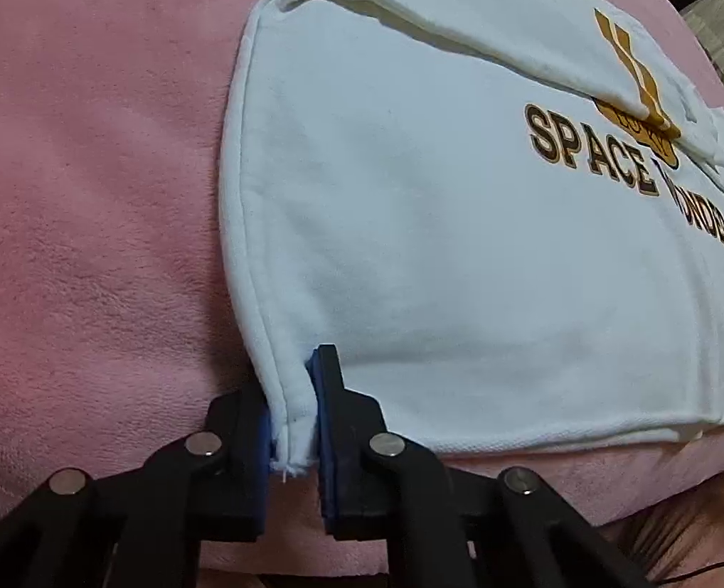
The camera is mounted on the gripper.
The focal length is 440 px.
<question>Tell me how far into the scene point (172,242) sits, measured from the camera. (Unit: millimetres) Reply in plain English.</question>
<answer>Point (172,242) is at a depth of 108 mm.</answer>
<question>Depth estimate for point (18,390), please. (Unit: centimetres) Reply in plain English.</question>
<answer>Seen from the camera, point (18,390) lies at a depth of 8.1 cm.</answer>
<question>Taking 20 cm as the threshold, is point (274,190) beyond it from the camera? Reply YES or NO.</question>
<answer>NO</answer>
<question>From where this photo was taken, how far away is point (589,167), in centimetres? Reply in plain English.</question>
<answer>Along the camera's viewing axis, point (589,167) is 19.2 cm out.</answer>
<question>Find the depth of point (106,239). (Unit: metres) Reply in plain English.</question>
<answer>Measured from the camera, point (106,239) is 0.100 m away.</answer>
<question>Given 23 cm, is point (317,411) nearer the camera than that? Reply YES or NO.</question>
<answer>YES</answer>
